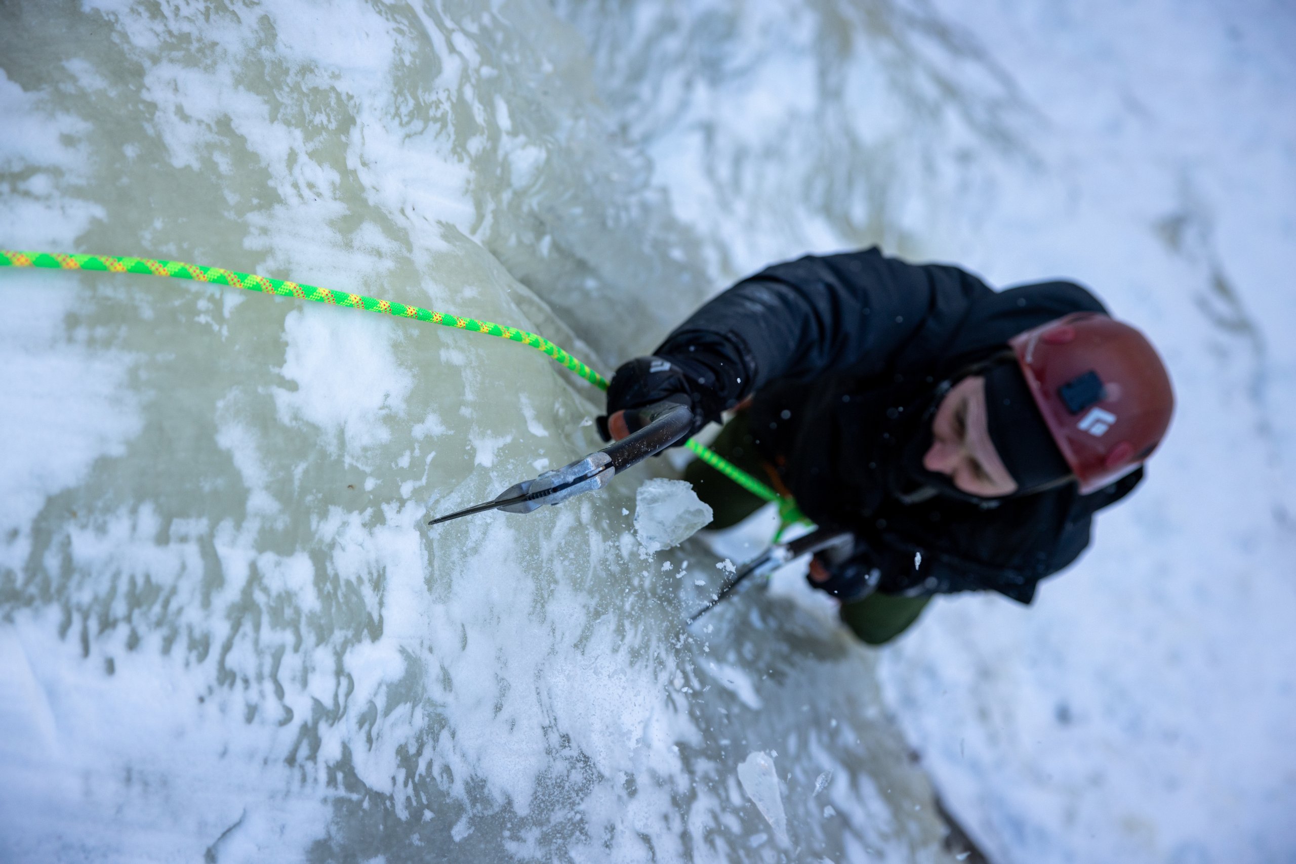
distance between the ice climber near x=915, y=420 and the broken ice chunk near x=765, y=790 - 0.58 m
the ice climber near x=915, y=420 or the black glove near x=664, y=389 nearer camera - the black glove
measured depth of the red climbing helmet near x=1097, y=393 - 1.20 m
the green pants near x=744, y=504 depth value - 1.70 m
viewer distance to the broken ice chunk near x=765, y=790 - 1.14 m
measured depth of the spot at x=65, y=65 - 0.84 m
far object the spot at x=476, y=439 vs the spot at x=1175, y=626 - the spot at x=1175, y=626
